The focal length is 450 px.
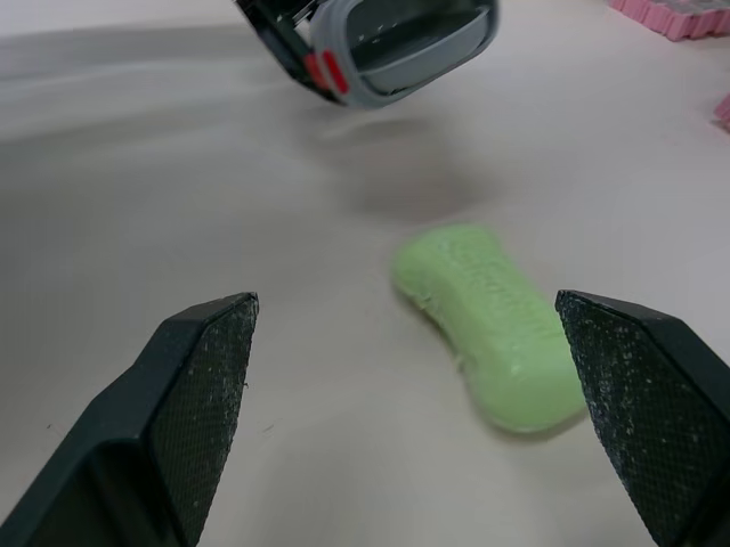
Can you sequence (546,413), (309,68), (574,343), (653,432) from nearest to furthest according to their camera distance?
(653,432) → (574,343) → (546,413) → (309,68)

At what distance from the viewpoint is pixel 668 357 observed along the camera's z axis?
0.07m

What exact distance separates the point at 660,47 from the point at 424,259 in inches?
14.12

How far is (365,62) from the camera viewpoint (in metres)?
0.17

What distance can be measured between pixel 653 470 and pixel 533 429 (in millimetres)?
72

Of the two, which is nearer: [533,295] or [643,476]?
[643,476]

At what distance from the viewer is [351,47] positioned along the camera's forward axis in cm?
17.3

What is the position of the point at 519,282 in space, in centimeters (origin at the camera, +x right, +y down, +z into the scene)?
(5.6, 0.3, 16.5)

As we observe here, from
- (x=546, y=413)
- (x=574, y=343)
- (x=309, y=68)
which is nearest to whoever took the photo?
(x=574, y=343)

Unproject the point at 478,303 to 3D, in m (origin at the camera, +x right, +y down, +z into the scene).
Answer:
(0.039, 0.010, 0.157)

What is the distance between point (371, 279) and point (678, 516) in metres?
0.14

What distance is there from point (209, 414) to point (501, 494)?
9.9cm

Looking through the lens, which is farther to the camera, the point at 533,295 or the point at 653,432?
the point at 533,295

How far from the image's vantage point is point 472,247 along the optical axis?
17.3 cm

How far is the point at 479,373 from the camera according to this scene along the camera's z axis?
0.15 m

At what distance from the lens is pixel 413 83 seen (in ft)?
0.60

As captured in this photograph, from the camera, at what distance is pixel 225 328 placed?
3.24 inches

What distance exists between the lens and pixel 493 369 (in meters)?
0.14

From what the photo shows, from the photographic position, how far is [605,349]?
84 mm

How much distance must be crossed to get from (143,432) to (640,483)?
77 mm

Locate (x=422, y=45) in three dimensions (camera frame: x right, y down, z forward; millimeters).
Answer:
(21, -90, 173)
